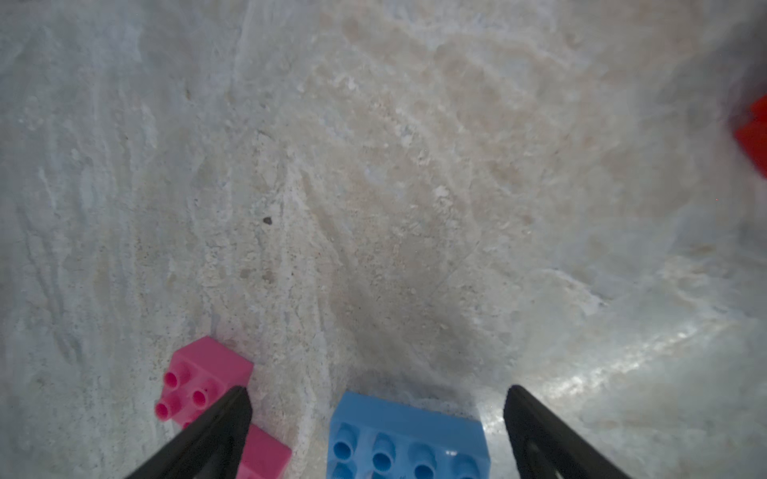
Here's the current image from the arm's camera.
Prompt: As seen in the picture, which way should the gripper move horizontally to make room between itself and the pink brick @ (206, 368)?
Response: Right

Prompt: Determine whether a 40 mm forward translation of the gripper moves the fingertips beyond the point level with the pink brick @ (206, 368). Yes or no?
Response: Yes

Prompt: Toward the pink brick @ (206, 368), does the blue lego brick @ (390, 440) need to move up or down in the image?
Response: Up

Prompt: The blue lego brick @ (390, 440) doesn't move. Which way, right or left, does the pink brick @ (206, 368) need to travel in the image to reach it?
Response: Right

